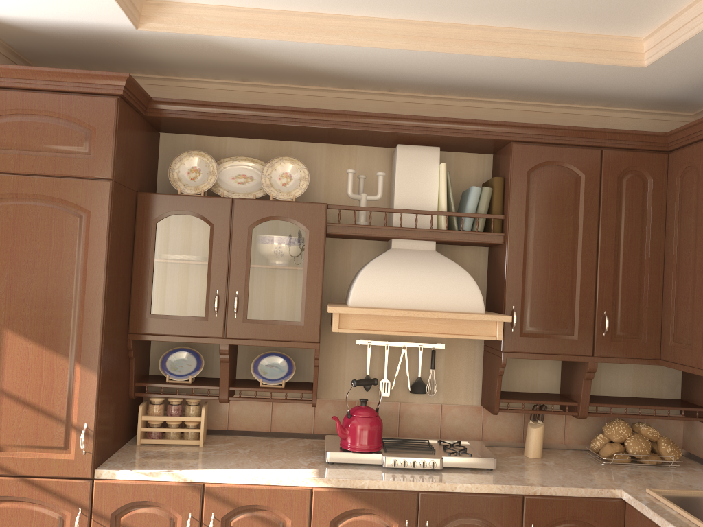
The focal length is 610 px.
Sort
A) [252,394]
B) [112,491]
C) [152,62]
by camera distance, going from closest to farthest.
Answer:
1. [112,491]
2. [152,62]
3. [252,394]

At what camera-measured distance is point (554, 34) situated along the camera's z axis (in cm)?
237

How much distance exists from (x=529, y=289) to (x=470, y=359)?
0.49 m

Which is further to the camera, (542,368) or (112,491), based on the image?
(542,368)

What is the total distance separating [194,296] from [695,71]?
88.3 inches

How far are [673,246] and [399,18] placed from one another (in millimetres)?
1513

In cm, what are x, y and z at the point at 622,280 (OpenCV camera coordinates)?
(119, 7, 268)

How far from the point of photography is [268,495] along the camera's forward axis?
2.28 metres

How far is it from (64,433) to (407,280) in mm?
1454

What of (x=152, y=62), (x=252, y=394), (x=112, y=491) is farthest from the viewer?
(x=252, y=394)

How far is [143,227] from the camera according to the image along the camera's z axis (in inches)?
101

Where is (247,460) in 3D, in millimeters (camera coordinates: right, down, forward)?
(-424, 802, 2482)

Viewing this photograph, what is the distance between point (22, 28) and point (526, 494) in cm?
266

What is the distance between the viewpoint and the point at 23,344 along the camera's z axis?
2.25 metres

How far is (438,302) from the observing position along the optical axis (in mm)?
2571

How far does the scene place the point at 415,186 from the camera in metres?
2.76

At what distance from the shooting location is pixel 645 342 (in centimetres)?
268

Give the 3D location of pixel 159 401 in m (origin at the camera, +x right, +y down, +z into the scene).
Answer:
(-0.84, 0.60, 2.66)

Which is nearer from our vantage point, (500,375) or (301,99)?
(500,375)

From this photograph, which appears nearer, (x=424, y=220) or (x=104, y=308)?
(x=104, y=308)

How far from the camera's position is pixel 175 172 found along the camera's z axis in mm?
2691

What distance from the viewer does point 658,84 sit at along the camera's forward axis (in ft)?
8.56

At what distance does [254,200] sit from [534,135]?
125 centimetres
